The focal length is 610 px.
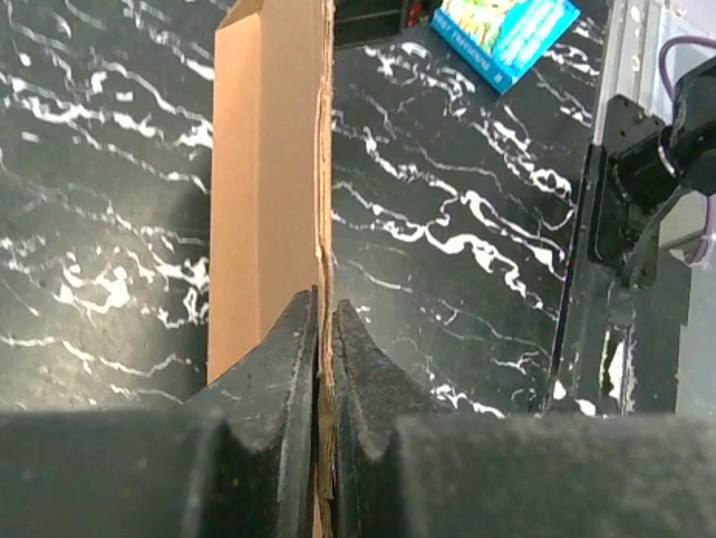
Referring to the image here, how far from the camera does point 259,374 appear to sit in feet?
0.311

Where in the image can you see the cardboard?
(320, 93)

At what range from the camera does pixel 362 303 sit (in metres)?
0.437

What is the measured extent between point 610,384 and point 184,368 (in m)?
0.339

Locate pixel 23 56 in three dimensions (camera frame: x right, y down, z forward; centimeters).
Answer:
(-22.6, -14.4, 39.1)

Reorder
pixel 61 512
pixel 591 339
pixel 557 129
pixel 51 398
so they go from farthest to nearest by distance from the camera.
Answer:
1. pixel 557 129
2. pixel 591 339
3. pixel 51 398
4. pixel 61 512

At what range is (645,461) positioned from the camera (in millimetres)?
33

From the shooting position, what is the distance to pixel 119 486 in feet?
0.103

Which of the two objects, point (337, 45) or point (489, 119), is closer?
point (337, 45)

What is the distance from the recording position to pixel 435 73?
53.6cm

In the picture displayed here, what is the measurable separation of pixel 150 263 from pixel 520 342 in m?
0.283

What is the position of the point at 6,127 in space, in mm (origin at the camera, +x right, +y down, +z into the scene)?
(-225, -91, 373)

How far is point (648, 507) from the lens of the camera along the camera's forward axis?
3.2 cm

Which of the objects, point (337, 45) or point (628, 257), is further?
point (628, 257)

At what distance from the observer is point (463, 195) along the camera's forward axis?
0.505 metres

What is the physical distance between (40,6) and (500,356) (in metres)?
0.421

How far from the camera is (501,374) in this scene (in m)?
0.465

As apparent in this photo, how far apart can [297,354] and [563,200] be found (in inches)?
19.38
